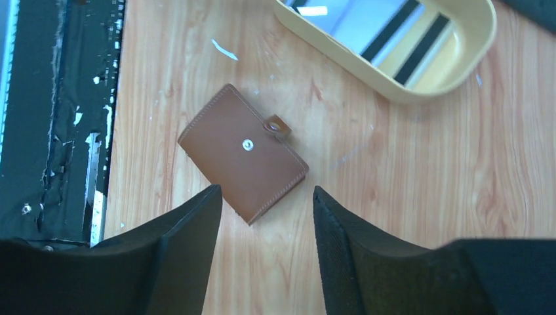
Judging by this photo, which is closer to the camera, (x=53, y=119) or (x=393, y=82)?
(x=393, y=82)

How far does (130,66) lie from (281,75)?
15.8cm

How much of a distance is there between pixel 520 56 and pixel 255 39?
0.25 m

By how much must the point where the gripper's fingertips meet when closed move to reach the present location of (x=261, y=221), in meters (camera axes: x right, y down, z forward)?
(-0.008, 0.043, 0.118)

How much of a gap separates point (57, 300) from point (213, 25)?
0.956 feet

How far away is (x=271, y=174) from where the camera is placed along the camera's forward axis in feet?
0.78

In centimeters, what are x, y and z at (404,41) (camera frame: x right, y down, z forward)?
(11.9, -10.5, 25.9)

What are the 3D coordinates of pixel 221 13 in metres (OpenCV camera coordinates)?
(-0.055, -0.145, 0.287)

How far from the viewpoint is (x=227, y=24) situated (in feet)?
0.94

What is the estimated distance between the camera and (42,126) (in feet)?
0.96

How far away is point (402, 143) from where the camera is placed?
260mm

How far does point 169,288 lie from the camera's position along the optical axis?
7.4cm

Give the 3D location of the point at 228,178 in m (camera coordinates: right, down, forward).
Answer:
(-0.041, 0.020, 0.249)

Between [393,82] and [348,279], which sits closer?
[348,279]

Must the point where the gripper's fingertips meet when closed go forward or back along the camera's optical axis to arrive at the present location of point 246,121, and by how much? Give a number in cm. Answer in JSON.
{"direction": "forward", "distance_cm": 9.4}

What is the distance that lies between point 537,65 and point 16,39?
521 millimetres

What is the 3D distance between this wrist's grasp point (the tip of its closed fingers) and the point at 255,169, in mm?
94

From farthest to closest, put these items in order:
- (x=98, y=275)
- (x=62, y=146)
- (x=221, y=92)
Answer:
(x=62, y=146) → (x=221, y=92) → (x=98, y=275)

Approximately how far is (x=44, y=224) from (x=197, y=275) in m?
0.28

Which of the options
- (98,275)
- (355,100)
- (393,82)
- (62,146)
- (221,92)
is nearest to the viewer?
(98,275)

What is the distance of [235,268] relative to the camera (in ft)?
0.88

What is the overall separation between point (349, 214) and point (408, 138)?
7.40 inches

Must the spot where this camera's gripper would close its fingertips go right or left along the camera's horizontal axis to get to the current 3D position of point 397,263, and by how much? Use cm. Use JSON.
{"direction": "right", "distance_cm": 2.5}

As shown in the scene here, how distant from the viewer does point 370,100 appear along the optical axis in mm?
266

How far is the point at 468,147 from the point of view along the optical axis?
255mm

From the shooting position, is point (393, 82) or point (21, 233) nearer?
point (393, 82)

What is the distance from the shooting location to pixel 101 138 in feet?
0.95
